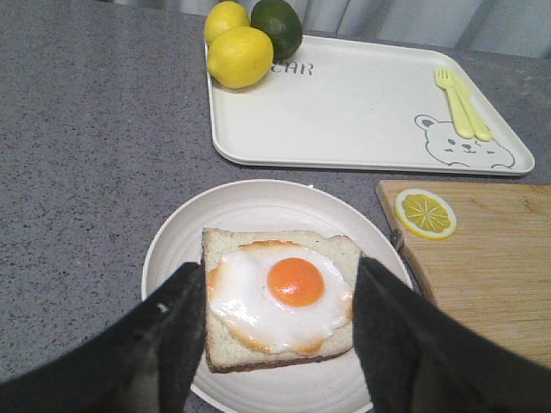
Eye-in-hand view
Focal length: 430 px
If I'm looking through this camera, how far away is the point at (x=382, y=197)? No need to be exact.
42 cm
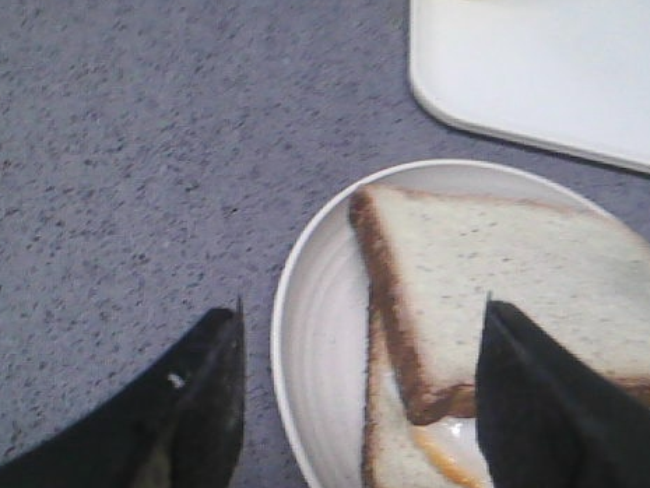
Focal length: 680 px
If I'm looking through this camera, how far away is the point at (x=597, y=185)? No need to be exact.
38 cm
